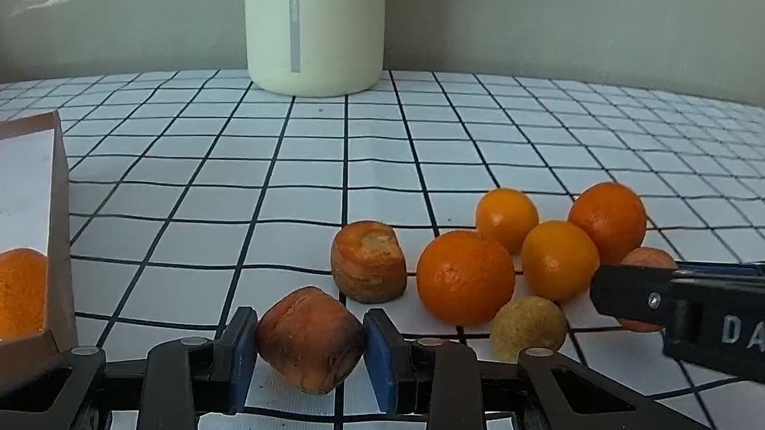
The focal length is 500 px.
- If the shrivelled brown-orange fruit @ (310, 347) is the reference, is the dried fruit @ (367, 259) closer to the camera or farther away? Answer in JSON.
- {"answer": "farther"}
- Based on the image, is the shrivelled brown-orange fruit @ (310, 347) more than 7 centimetres across? Answer in JSON.
- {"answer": false}
- To be placed on the shrivelled brown-orange fruit @ (310, 347), does the dried fruit @ (367, 259) have to go down or up in the frame? Answer in JSON.
- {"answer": "down"}
